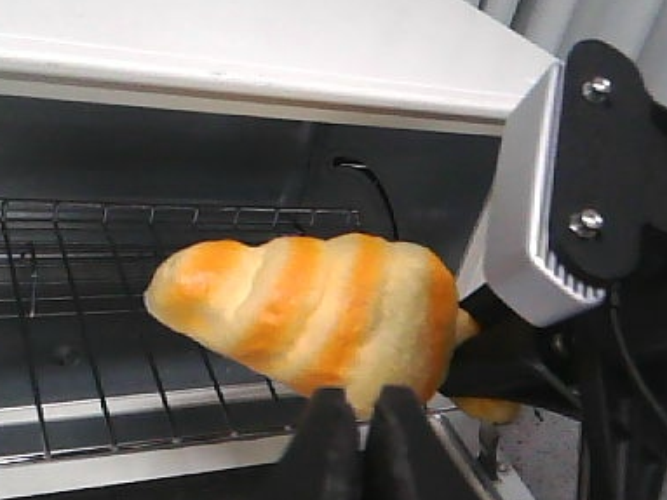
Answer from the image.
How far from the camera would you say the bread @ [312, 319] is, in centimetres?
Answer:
31.1 centimetres
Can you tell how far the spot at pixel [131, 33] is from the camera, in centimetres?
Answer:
31.5 centimetres
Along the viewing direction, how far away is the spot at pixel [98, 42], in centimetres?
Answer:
29.7 centimetres
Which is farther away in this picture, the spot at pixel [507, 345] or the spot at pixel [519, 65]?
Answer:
the spot at pixel [519, 65]
